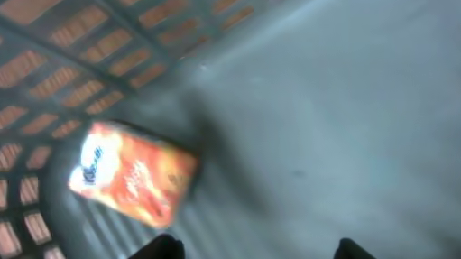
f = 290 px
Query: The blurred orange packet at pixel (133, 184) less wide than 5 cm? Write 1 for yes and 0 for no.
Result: 0
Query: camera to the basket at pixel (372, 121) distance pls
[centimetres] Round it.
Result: 22 cm.
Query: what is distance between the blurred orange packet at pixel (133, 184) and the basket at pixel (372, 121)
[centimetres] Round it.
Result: 17 cm.
